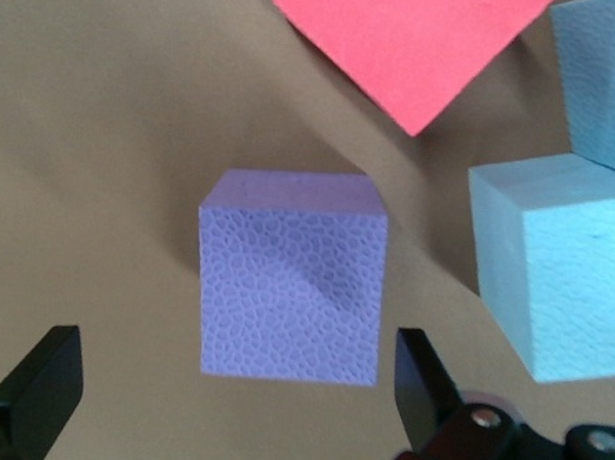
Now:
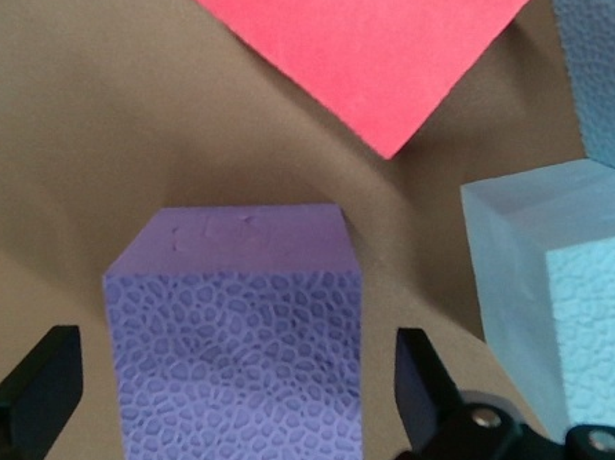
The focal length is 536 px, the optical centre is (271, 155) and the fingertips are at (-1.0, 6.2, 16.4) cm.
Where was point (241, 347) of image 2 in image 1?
[294, 266]
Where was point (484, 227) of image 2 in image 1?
[484, 200]
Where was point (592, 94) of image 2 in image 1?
[577, 101]
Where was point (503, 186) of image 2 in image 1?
[503, 169]
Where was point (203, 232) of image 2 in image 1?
[265, 186]
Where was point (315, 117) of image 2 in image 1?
[356, 105]
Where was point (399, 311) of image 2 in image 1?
[411, 266]
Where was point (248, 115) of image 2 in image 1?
[304, 100]
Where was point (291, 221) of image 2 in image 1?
[333, 184]
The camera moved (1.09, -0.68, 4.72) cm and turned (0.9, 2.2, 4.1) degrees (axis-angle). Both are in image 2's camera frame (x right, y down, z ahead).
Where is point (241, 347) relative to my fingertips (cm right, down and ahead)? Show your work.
Same point in image 1: (294, 266)
Lens distortion: small
Corrected for the turn = (294, 266) rotated by (-0.9, -2.2, -4.1) degrees = (282, 273)
Parallax in y = 273 - 347 = -74 px
Pixels from centre = 273 - 155 = 118 px
Depth = (focal length * move down - pixels from centre * move ahead) / parallax = (536 * (-0.68) - 118 * 4.72) / (-74) = (-364.48 - 556.96) / (-74) = -921.44 / (-74) = 12.5 cm
Right of the camera = (x - centre x) * depth / focal length = (241 - 271) * 12.5 / 536 = -0.7 cm
Down from the camera = (y - centre y) * depth / focal length = (347 - 155) * 12.5 / 536 = 4.5 cm
Offset = (right, down, depth) - fingertips = (-0.7, 4.5, 12.5) - (-1.0, 6.2, 16.4) = (0.3, -1.7, -3.9) cm
Between the fingers? no
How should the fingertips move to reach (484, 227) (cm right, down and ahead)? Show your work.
Same point in image 1: (484, 200)
Lens distortion: small
Corrected for the turn = (484, 200) rotated by (-0.9, -2.2, -4.1) degrees = (464, 193)
Parallax in y = 193 - 227 = -34 px
Pixels from centre = 193 - 155 = 38 px
Depth = (focal length * move down - pixels from centre * move ahead) / parallax = (536 * (-0.68) - 38 * 4.72) / (-34) = (-364.48 - 179.36) / (-34) = -543.84 / (-34) = 16.0 cm
Right of the camera = (x - centre x) * depth / focal length = (484 - 271) * 16.0 / 536 = 6.4 cm
Down from the camera = (y - centre y) * depth / focal length = (227 - 155) * 16.0 / 536 = 2.1 cm
Offset = (right, down, depth) - fingertips = (6.4, 2.1, 16.0) - (-1.0, 6.2, 16.4) = (7.4, -4.1, -0.4) cm
Between the fingers? no
